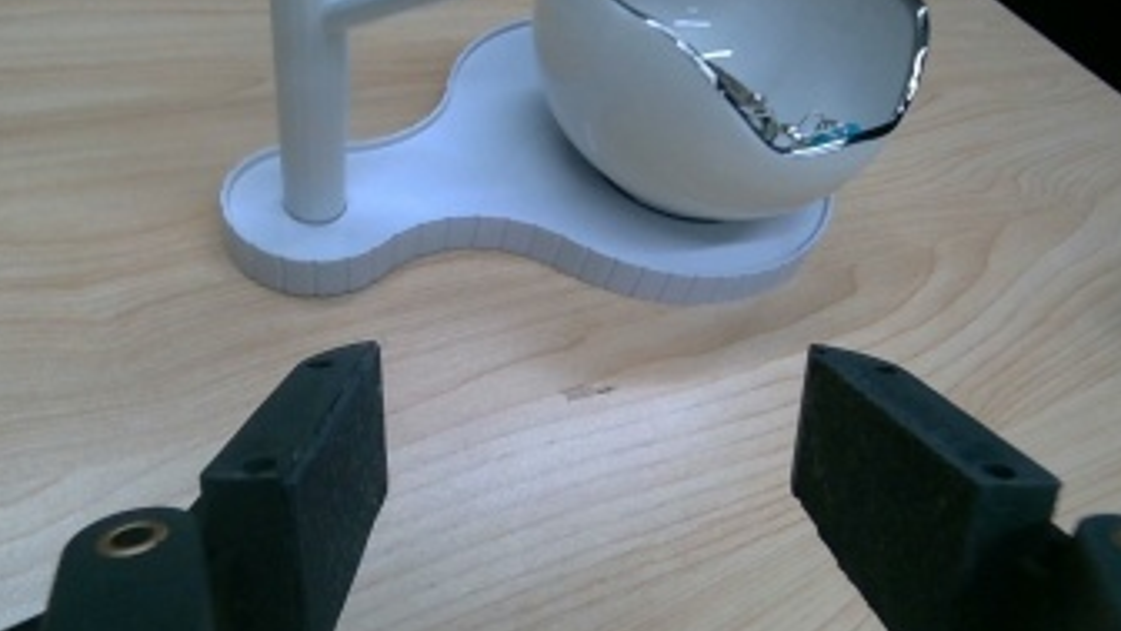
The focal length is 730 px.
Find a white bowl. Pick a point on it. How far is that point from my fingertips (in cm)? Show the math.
Where the fingertips would meet: at (586, 402), depth ≈ 11.4 cm
White bowl: at (792, 85), depth ≈ 29.0 cm
Ahead = object depth − fingertip depth = 29.0 − 11.4 = 17.6 cm
Right of the fingertips ≈ 9.8 cm
Down from the fingertips ≈ -11.6 cm
Distance = √(ahead² + right² + down²) = √(17.6² + 9.8² + (-11.6)²) = 23.2 cm
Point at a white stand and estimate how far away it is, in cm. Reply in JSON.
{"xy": [478, 181], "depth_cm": 26.1}
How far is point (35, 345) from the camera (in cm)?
20.1
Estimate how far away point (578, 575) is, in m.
0.20
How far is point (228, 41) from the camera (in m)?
0.30
